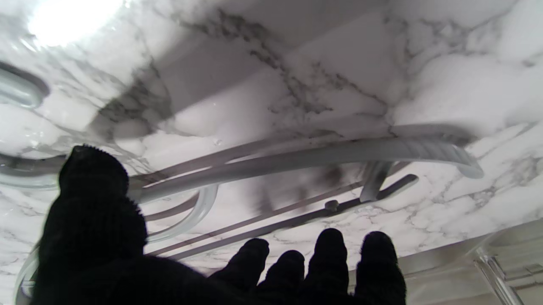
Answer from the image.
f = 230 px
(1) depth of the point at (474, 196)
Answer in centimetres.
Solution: around 24.8 centimetres
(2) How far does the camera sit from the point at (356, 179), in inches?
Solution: around 6.7 inches
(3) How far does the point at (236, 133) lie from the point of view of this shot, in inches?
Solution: around 4.7 inches
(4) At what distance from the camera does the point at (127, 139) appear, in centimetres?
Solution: around 11.2 centimetres
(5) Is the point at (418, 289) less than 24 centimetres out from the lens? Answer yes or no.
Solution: no
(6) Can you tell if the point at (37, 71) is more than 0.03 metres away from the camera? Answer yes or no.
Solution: yes
